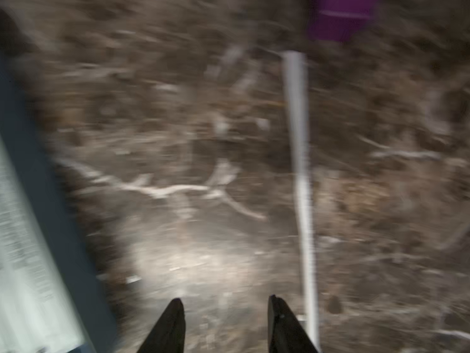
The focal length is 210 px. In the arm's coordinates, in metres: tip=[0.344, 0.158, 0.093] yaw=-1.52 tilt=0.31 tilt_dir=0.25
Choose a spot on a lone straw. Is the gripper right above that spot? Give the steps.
Lone straw: pixel (302, 173)
Spot straight below the gripper: (231, 233)
Offset right in the picture ~ 0.052 m
Offset up in the picture ~ 0.047 m
Picture right, in the arm's axes = (cos(yaw), sin(yaw)) = (cos(-1.52), sin(-1.52)) = (0.051, -0.999)
Picture up, in the arm's axes = (-sin(yaw), cos(yaw)) = (0.999, 0.051)
Move = offset right * picture right + offset up * picture up = 0.052 * (0.051, -0.999) + 0.047 * (0.999, 0.051) = (0.050, -0.050) m
Target = tip + move = (0.344, 0.158) + (0.050, -0.050) = (0.394, 0.108) m
Distance to move = sqrt(0.050**2 + (-0.050)**2) = 0.071 m
Lined up (within 0.02 m)? 0.071 >= 0.02, so no
